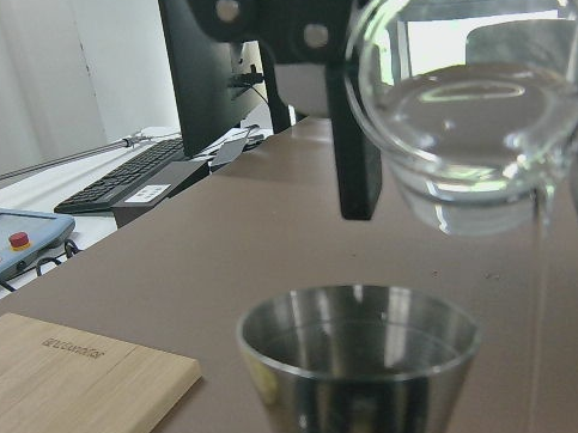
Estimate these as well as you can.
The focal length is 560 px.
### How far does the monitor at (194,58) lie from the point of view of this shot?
~94 cm

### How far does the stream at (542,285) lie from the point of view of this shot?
~52 cm

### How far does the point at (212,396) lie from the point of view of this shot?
~44 cm

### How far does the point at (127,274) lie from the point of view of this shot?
~65 cm

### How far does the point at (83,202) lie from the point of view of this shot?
~112 cm

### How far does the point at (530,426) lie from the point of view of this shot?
~37 cm

